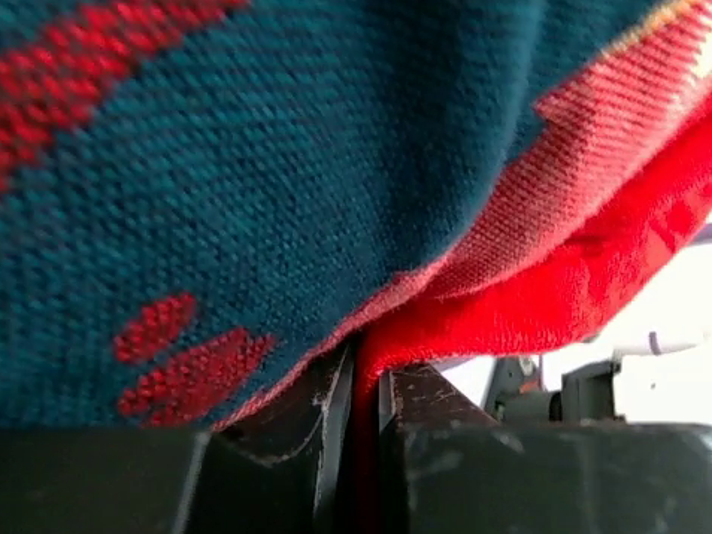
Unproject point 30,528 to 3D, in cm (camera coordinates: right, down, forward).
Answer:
(-1.7, 1.4, 3.2)

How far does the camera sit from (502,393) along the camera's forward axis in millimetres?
582

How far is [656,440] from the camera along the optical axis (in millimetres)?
32

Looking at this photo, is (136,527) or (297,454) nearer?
(136,527)

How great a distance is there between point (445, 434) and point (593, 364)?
1.598 ft

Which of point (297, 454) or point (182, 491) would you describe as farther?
point (297, 454)

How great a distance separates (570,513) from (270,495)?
0.086 feet

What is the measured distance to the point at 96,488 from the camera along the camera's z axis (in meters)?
0.03

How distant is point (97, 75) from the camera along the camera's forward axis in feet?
0.23

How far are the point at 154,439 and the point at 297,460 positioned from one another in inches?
1.02

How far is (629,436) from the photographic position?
0.03 meters

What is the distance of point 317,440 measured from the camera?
7.2 centimetres

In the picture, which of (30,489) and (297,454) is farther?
(297,454)

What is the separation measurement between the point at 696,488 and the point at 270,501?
3.2cm

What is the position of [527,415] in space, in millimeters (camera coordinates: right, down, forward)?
(159, 138, 531)

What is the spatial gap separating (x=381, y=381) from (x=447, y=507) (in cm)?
7.0

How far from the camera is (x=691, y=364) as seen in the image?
15.77 inches

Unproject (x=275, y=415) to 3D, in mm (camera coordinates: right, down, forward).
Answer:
(-11, 21, 85)

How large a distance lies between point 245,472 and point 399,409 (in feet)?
0.14

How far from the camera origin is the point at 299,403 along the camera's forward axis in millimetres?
89

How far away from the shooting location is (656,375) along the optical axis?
42.5 cm
